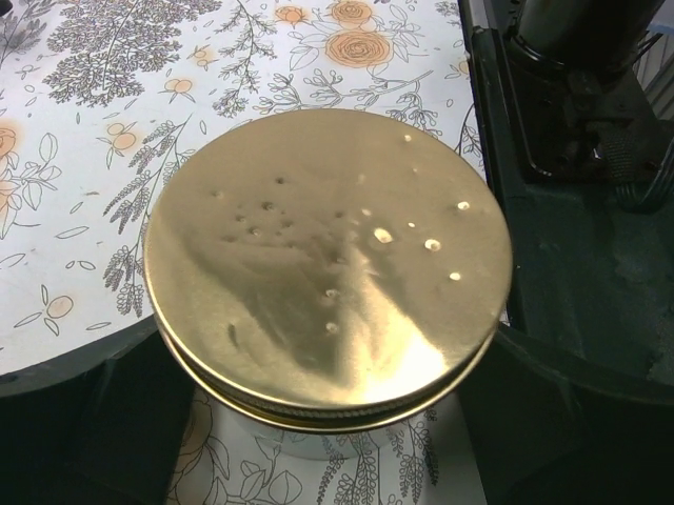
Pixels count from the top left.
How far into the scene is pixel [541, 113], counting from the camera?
approximately 18.6 cm
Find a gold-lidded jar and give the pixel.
[326, 263]
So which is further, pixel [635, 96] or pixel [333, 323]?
pixel [635, 96]
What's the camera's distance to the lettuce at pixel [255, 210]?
I can't find the lettuce in this picture.
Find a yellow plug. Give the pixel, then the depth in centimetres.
No yellow plug in view, so I can't say.
